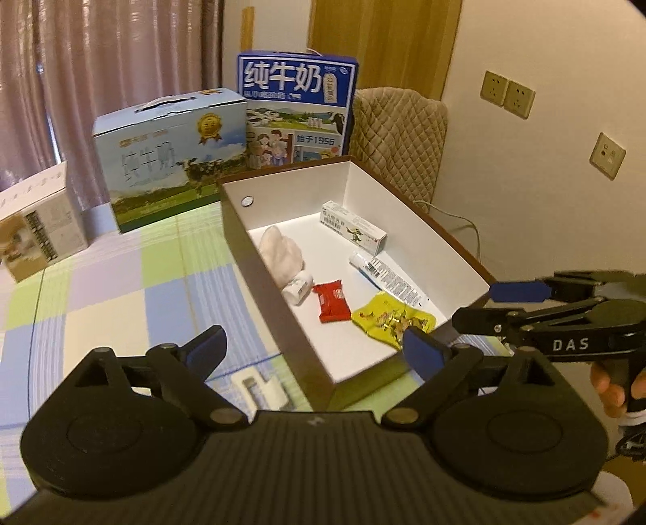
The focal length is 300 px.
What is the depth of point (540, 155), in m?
0.625
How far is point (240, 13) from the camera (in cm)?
77.5
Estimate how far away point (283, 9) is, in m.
0.565
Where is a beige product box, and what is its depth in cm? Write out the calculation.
Position in the image: (346, 223)
Edge pixels: (345, 238), (358, 216)
Apparent span = sqrt((358 - 345)^2 + (238 - 216)^2) = 26 px
True span ≈ 4.5 cm
Distance from the camera = focal length * true span / apparent span = 300 * 4.5 / 26 = 51.9 cm
